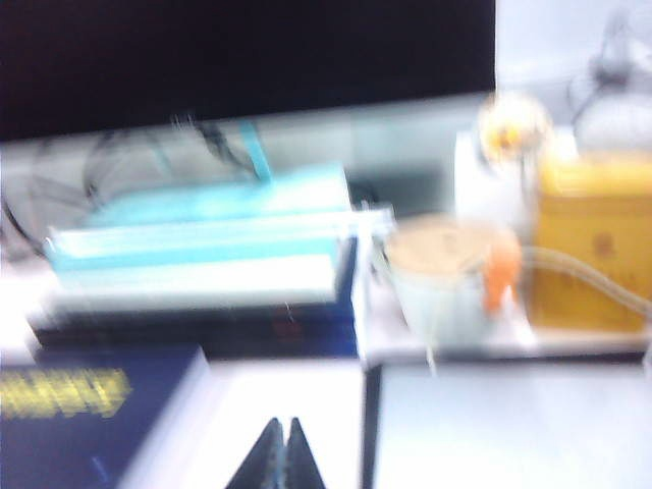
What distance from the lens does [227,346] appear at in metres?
0.379

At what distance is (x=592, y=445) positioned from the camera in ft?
0.805

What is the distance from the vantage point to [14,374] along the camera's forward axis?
1.230 feet

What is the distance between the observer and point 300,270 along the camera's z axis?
0.383m

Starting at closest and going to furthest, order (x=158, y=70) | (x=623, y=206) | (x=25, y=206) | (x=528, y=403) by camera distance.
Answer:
1. (x=528, y=403)
2. (x=623, y=206)
3. (x=158, y=70)
4. (x=25, y=206)

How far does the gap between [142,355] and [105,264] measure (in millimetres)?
88

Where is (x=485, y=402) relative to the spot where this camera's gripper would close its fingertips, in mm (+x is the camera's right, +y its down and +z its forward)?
(102, 59, 185)

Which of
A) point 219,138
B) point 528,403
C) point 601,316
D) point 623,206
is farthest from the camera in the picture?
point 219,138

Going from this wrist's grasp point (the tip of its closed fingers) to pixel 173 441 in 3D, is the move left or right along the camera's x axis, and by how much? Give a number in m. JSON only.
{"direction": "left", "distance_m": 0.098}

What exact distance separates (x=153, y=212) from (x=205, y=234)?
93 mm

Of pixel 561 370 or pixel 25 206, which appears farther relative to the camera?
pixel 25 206

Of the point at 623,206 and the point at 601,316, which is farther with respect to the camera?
the point at 601,316

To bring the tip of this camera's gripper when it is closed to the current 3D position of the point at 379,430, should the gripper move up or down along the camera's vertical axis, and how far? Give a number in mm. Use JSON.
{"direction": "down", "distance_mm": 72}

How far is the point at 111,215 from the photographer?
459mm

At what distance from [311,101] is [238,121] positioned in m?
0.067

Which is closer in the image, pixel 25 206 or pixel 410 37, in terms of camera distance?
pixel 410 37

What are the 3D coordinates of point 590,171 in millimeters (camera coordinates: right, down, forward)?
(182, -50, 328)

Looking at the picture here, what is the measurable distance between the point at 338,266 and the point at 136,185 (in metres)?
0.286

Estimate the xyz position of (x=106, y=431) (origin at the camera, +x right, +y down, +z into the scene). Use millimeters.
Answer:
(-147, 123, 304)

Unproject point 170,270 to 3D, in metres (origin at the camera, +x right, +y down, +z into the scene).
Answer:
(-0.138, 0.024, 0.398)

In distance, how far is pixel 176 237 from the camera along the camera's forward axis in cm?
39.5

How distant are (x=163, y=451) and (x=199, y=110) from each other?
10.70 inches

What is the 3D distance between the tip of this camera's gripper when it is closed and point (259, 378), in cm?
27.9

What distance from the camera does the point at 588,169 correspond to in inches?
12.97

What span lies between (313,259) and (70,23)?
28.0cm

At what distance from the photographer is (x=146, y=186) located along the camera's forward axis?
20.90 inches

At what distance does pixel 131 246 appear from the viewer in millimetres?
397
